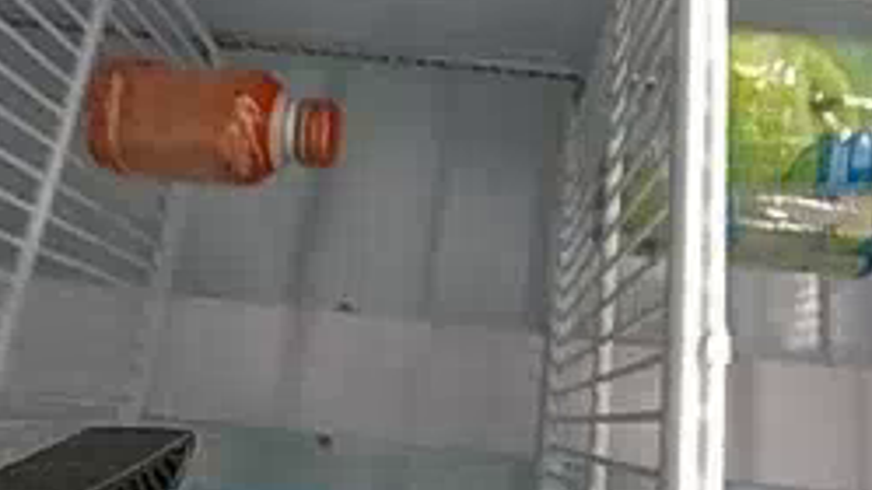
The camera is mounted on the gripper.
Does the bottle at pixel column 187, row 124 fit in 4.6 cm of space side to side? Answer in JSON. Answer: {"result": false}
Could you tell me how long the bottle at pixel column 187, row 124 is in the real world? I need it in cm. Answer in JSON. Answer: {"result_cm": 13.0}
